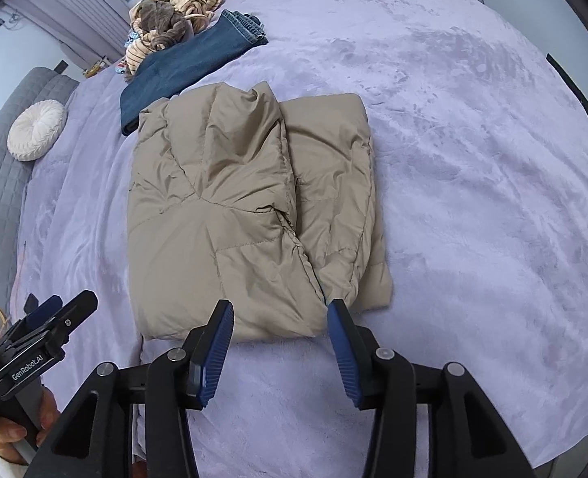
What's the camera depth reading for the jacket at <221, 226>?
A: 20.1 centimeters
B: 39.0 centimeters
A
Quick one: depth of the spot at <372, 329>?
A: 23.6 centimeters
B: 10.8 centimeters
A
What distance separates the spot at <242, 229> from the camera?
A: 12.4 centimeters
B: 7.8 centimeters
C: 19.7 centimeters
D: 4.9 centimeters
C
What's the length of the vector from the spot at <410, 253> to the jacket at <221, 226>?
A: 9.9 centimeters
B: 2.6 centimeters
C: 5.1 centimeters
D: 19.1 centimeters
D
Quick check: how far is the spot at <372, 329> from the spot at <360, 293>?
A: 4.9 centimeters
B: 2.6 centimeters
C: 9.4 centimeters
A
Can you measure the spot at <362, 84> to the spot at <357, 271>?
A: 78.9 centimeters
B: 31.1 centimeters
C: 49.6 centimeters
B
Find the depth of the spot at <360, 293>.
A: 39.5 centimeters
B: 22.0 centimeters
B
